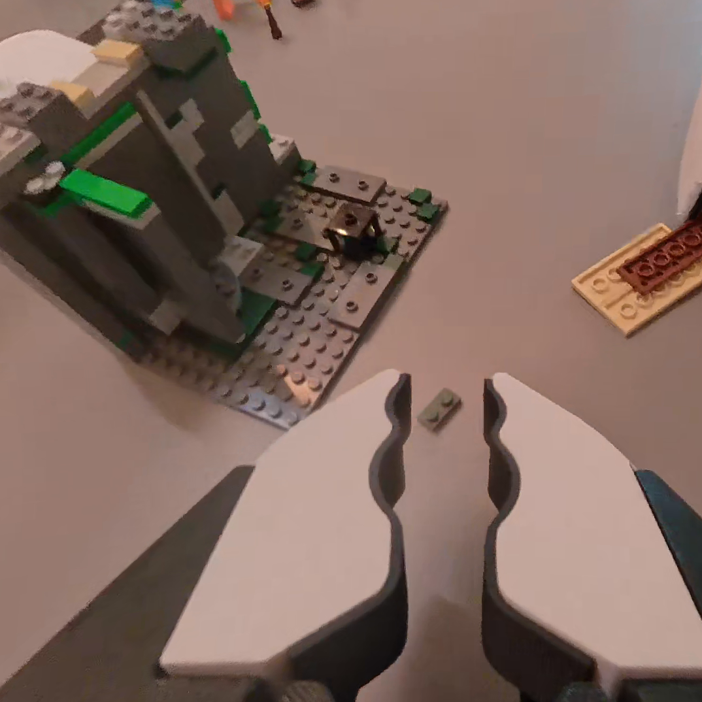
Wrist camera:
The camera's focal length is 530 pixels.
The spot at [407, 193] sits 25 cm from the camera.
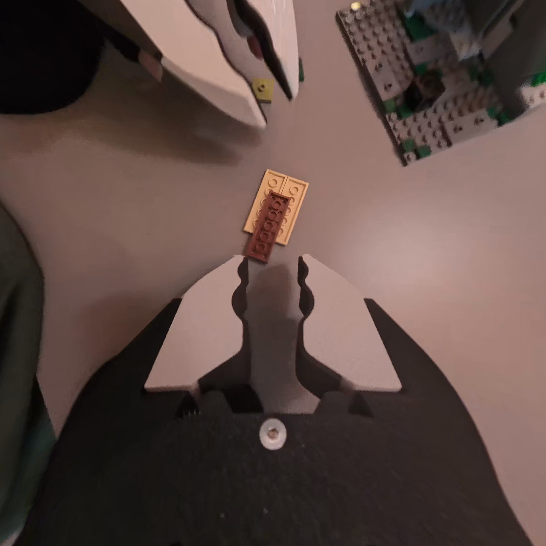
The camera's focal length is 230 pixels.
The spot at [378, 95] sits 17 cm from the camera.
